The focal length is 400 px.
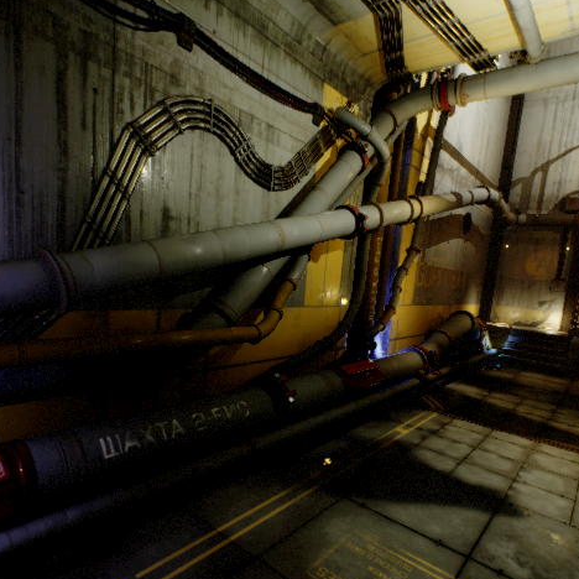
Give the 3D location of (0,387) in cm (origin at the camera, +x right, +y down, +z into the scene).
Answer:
(-277, 97, 390)

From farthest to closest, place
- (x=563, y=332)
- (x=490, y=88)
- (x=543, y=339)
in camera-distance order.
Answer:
(x=563, y=332), (x=543, y=339), (x=490, y=88)

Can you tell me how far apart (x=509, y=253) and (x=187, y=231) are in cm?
1693

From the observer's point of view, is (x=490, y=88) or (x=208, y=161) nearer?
(x=208, y=161)

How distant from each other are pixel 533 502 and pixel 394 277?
301 inches

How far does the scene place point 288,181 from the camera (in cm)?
767

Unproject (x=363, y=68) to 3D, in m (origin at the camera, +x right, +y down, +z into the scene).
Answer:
(1.61, -4.64, 8.91)

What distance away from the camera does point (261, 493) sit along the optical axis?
460 centimetres

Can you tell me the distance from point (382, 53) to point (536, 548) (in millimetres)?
8757

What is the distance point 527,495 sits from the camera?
193 inches

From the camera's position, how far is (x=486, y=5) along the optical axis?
21.9 ft

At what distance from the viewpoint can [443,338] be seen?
1210 cm

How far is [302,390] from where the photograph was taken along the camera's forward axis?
6758mm

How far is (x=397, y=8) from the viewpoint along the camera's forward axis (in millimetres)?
6831

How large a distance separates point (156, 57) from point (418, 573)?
22.2 ft

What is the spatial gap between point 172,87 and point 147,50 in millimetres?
477

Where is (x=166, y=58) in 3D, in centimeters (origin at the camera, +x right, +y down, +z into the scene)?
(-162, -304, 577)

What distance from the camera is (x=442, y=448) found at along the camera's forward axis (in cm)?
625

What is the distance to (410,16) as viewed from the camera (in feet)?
23.6

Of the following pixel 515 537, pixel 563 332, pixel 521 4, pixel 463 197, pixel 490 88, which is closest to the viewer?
pixel 515 537

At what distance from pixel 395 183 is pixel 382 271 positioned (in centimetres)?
241

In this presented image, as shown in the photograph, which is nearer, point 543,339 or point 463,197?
point 463,197

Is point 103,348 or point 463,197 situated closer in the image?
point 103,348
